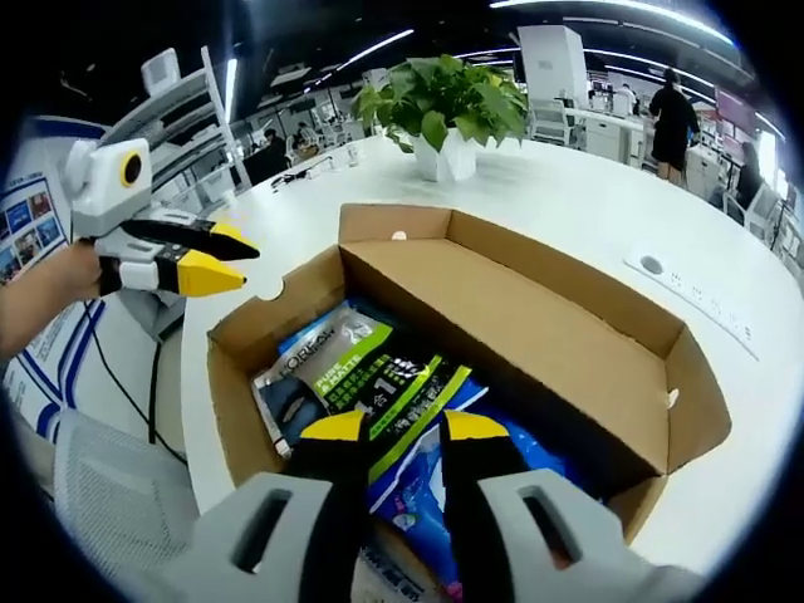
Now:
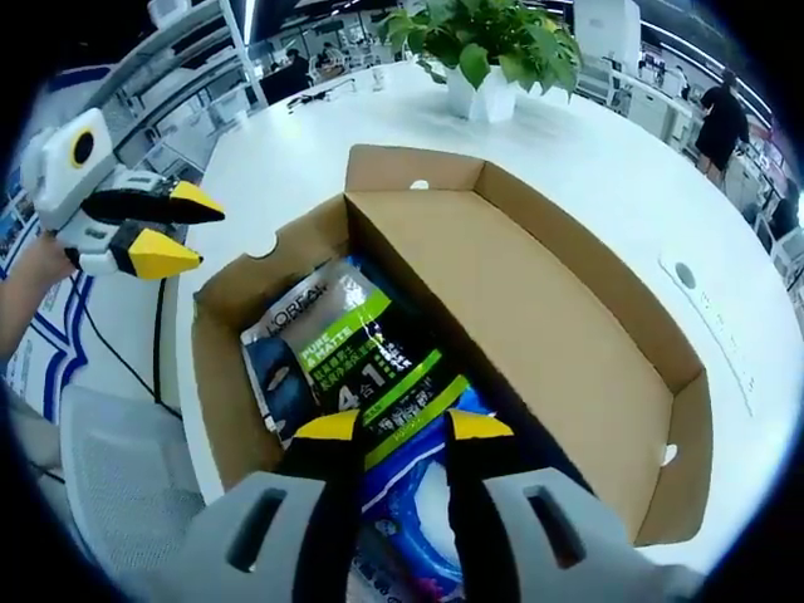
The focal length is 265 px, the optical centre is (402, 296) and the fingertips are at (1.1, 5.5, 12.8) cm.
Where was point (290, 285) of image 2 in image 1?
[297, 329]
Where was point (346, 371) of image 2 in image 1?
[359, 389]
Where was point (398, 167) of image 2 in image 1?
[381, 220]
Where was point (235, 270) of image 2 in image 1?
[246, 311]
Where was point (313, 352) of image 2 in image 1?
[327, 380]
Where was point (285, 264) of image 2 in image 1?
[292, 307]
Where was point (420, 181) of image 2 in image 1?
[399, 232]
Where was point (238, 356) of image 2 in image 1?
[251, 395]
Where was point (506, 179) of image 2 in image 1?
[473, 221]
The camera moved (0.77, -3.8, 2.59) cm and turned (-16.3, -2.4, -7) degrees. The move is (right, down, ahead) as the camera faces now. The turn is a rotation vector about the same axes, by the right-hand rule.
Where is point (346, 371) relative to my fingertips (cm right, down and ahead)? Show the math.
Same point in image 1: (359, 389)
Lens distortion: small
Without the rotation = (359, 389) rotated by (16.3, 2.4, 7) degrees = (366, 305)
Disparity in y = 305 - 371 = -66 px
Pixels from centre = 305 - 296 = 9 px
Depth = (focal length * move down - pixels from centre * move ahead) / disparity = (265 * (-3.8) - 9 * 2.59) / (-66) = (-1007 - 23.31) / (-66) = -1030.31 / (-66) = 15.6 cm
Right of the camera ~ -3.5 cm
Down from the camera ~ 4.6 cm
From the fingertips = (right, down, depth) - fingertips = (-3.5, 4.6, 15.6) - (1.1, 5.5, 12.8) = (-4.6, -0.9, 2.8) cm
If I closed now, would that point be between the fingertips? no
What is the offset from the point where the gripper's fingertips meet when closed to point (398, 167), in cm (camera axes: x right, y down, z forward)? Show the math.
Same point in image 1: (381, 220)
Lens distortion: too large to triangulate
Depth by eye ~ 20.3 cm
Right of the camera ~ -0.3 cm
Down from the camera ~ -10.8 cm
From the fingertips = (right, down, depth) - fingertips = (-0.3, -10.8, 20.3) - (1.1, 5.5, 12.8) = (-1.4, -16.3, 7.5) cm
If I closed now, would that point be between the fingertips? no
